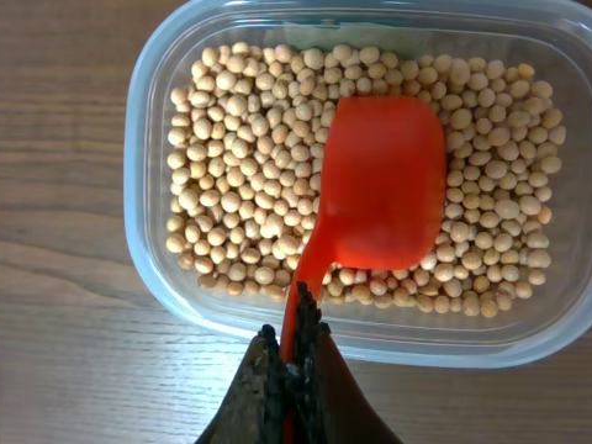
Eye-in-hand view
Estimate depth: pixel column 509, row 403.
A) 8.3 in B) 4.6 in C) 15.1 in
A) 8.3 in
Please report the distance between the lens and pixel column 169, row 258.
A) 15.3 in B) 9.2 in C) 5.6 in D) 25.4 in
C) 5.6 in
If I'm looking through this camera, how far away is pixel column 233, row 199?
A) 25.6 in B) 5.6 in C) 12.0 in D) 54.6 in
B) 5.6 in
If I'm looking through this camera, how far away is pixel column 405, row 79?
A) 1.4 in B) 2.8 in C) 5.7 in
C) 5.7 in
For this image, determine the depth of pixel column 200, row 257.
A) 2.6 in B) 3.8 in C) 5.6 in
C) 5.6 in
